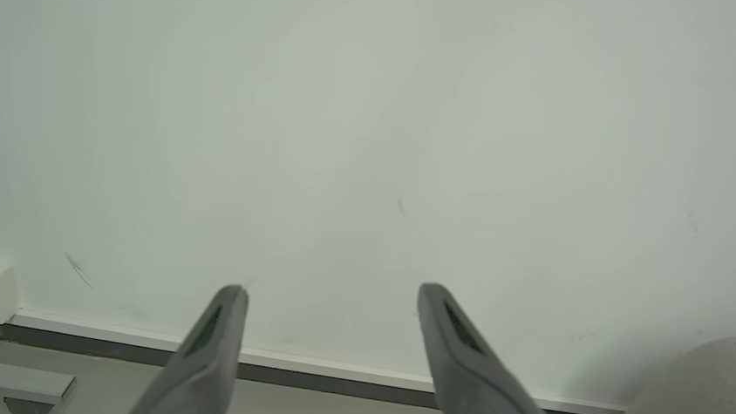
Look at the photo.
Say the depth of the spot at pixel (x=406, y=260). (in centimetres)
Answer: 65.5 centimetres
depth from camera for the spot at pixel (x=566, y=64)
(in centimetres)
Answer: 57.1 centimetres
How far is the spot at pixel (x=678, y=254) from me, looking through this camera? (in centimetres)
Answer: 68.6 centimetres
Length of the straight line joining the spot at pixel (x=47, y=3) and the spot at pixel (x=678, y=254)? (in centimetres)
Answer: 94.0 centimetres
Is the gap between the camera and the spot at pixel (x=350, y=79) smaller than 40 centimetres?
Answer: no
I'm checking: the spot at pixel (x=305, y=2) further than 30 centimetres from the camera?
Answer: yes
